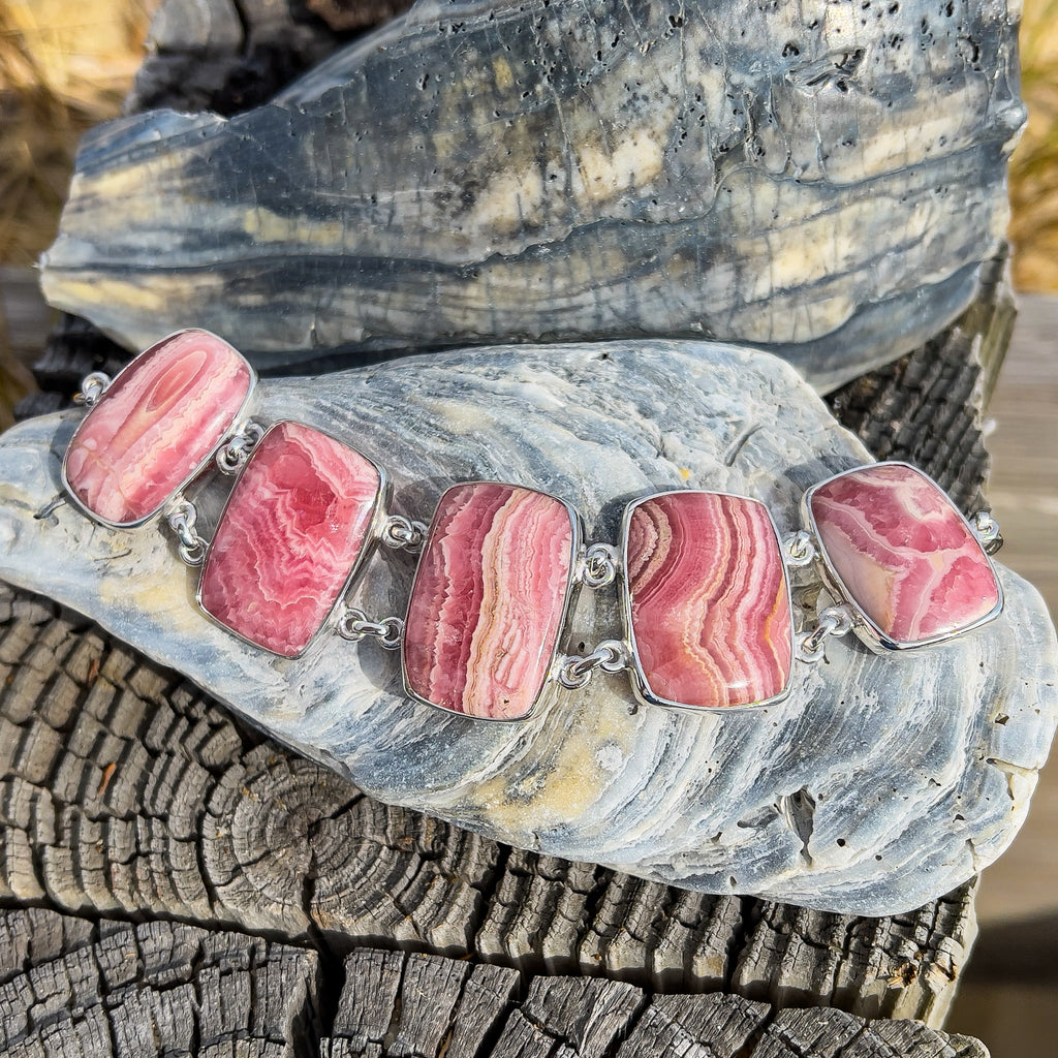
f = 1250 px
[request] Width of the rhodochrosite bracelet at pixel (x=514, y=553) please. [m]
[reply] 0.028
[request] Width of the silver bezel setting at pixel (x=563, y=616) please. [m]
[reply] 0.020
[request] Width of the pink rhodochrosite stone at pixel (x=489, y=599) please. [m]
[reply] 0.018
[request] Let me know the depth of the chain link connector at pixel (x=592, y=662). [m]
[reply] 0.153
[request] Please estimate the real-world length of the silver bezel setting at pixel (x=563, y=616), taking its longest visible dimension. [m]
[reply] 0.029
